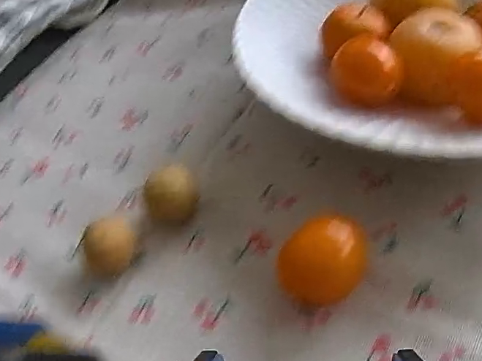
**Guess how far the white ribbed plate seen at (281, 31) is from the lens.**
28.7 cm

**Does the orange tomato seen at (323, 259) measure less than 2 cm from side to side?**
no

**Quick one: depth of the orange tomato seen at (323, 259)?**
20.4 cm

